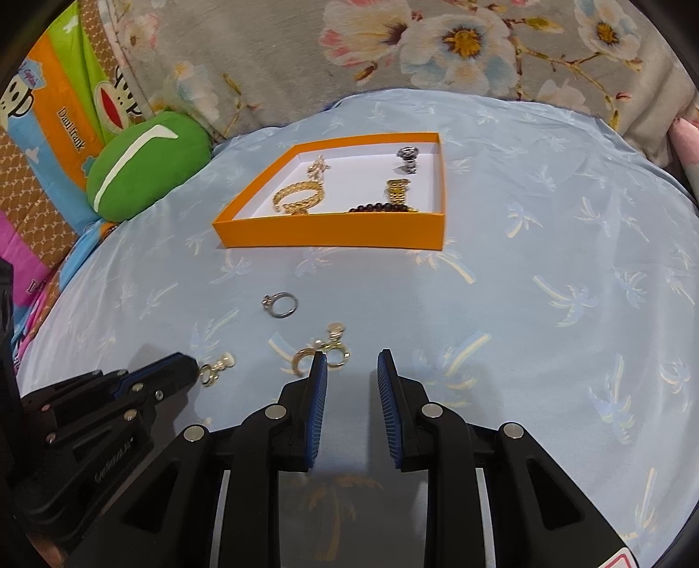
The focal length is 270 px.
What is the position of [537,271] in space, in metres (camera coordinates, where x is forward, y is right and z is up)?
(0.158, 0.131, 0.015)

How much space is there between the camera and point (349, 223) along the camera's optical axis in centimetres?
19.2

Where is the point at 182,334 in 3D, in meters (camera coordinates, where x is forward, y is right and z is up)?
(0.181, -0.132, -0.032)

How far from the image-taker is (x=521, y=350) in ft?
0.411

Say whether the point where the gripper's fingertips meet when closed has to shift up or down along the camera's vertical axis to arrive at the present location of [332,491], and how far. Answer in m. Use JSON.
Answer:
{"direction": "down", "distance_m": 0.053}

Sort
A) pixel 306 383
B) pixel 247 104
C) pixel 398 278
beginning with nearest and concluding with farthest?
pixel 306 383
pixel 398 278
pixel 247 104

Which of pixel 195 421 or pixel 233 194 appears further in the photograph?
pixel 233 194

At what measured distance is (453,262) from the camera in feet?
0.588

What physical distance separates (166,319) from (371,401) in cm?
18.9

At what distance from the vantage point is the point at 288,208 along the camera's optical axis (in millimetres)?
263

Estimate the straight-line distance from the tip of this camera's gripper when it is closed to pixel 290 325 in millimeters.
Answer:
58

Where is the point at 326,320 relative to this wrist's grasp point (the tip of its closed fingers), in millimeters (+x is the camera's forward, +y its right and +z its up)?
(37, -16, 20)

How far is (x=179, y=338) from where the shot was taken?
178 mm

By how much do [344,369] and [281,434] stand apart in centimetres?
7.2

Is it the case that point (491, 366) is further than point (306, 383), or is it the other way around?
point (491, 366)

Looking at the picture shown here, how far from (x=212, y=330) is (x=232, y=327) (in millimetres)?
17

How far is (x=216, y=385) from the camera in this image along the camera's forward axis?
14.6cm

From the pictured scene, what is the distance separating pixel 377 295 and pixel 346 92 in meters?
0.485

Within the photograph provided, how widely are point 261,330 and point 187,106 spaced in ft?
2.194

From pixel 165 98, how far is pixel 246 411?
803mm

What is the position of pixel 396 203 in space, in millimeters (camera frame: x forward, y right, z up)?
(233, 41, 82)

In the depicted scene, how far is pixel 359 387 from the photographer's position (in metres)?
0.133

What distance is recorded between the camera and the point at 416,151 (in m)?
0.265

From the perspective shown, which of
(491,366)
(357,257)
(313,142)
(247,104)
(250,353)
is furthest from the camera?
(247,104)

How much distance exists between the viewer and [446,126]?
0.332 meters

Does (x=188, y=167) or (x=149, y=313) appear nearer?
(x=149, y=313)

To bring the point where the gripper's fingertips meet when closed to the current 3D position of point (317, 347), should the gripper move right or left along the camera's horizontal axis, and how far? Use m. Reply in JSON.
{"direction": "left", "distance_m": 0.021}
